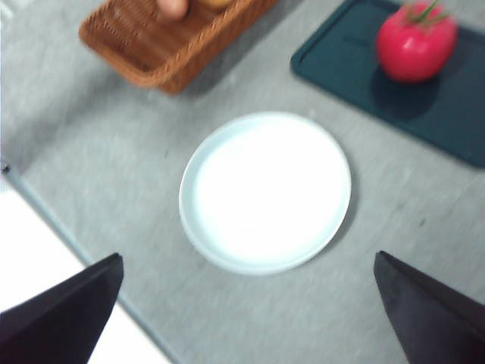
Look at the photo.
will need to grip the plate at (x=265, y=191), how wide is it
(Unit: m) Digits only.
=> 0.187
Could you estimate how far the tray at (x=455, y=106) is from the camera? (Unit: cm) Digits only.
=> 36.8
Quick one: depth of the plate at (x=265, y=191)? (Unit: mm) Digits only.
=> 378
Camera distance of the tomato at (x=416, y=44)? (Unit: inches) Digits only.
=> 13.5
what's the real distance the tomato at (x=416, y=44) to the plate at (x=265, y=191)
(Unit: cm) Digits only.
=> 21.3
